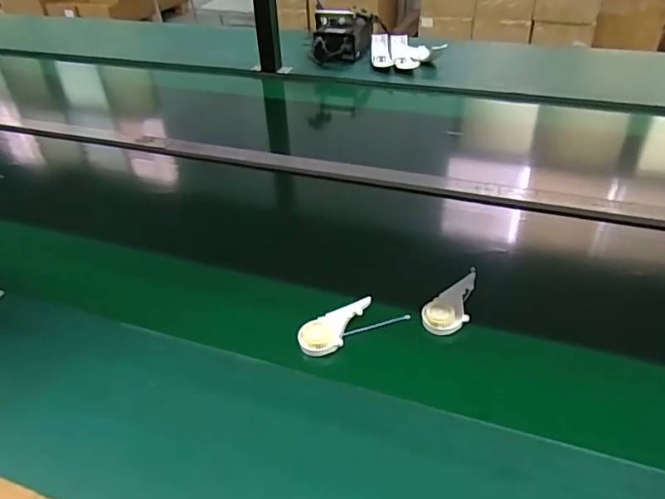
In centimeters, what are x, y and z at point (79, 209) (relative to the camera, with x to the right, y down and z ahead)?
(-50.6, -8.0, 103.2)

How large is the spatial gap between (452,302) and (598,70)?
1685 mm

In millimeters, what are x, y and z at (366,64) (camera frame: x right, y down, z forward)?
(85, -458, 1279)

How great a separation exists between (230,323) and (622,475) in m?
0.479

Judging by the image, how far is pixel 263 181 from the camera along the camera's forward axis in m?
1.403

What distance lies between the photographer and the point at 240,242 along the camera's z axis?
1.322m

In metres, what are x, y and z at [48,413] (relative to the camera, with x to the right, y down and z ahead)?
(-0.282, 0.162, 0.513)

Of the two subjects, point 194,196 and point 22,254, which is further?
point 194,196

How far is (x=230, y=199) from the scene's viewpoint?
4.272 ft

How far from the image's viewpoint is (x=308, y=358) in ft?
1.859

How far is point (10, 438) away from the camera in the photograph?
0.487m

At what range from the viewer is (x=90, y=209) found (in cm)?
104.9

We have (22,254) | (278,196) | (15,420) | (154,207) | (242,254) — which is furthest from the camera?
(278,196)

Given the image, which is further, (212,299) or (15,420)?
(212,299)

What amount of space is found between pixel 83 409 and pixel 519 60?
2034 mm

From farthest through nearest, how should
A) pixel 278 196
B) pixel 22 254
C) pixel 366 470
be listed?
pixel 278 196 → pixel 22 254 → pixel 366 470

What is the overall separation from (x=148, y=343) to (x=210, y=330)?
0.114 m

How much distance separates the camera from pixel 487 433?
17.90 inches

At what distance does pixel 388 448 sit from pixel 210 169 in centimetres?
96.3

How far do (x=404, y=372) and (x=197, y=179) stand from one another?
2.760 ft

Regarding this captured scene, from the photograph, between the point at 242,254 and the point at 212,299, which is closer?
the point at 212,299

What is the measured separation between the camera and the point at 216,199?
1271mm

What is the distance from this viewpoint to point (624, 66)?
5.970 ft
